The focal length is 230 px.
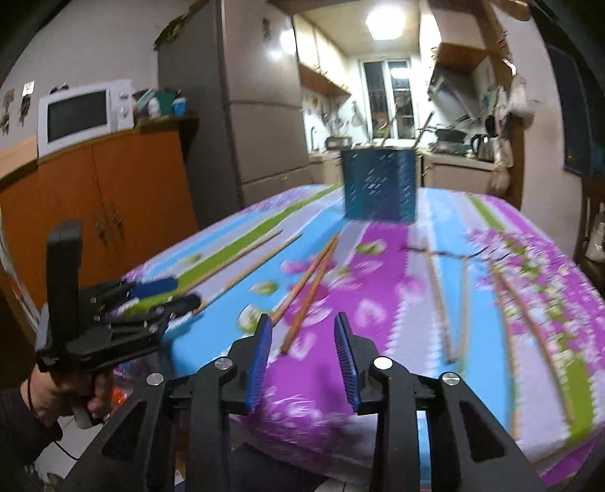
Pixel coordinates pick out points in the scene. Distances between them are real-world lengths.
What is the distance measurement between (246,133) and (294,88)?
0.501 metres

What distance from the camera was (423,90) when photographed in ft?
7.639

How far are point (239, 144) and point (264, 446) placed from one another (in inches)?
36.77

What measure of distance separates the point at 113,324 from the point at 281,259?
23.3cm

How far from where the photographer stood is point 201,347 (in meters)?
0.186

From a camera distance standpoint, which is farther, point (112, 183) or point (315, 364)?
point (112, 183)

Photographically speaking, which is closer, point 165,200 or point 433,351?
point 433,351

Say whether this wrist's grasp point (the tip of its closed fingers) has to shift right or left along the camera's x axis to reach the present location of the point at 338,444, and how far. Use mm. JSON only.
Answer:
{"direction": "right", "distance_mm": 21}

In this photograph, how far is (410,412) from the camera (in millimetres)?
52

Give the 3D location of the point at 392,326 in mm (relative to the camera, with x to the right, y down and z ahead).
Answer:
(78, 58, 182)

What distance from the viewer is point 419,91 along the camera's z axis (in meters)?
2.378

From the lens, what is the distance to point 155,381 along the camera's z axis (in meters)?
0.062

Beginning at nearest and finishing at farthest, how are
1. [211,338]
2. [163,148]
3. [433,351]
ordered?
[433,351], [211,338], [163,148]

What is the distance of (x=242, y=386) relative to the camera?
6.9 centimetres

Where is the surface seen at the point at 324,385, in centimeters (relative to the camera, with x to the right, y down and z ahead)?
(1.6, 8.7, 14.2)

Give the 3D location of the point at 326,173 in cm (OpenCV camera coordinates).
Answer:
(19.2, -65.5, 172.2)

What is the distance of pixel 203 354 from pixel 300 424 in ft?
0.347

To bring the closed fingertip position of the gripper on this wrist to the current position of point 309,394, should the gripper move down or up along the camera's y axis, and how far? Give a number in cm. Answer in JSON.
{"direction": "down", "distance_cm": 5.4}

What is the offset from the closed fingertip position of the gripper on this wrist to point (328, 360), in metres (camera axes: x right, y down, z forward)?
(0.019, 0.040, 0.033)

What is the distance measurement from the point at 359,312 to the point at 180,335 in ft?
0.580

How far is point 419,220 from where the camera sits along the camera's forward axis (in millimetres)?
404

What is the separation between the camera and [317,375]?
5.94 inches

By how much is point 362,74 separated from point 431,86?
122.6 centimetres

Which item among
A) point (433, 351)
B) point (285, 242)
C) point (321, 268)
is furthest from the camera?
point (285, 242)

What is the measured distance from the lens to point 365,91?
8.855ft

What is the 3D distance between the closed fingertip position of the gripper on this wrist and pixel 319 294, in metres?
0.114

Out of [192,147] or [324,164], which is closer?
[192,147]
